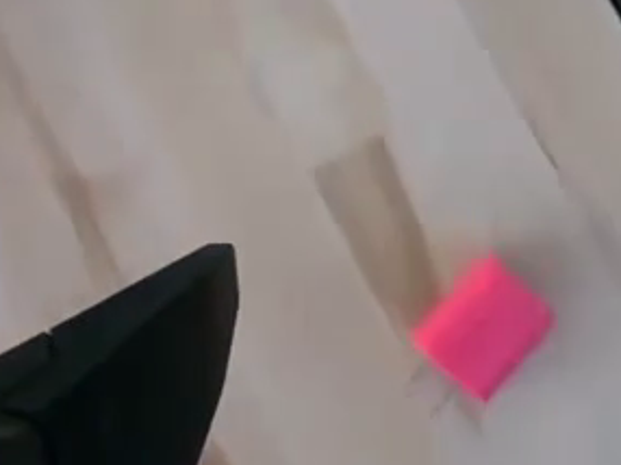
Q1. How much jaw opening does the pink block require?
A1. Around 0.041 m across.

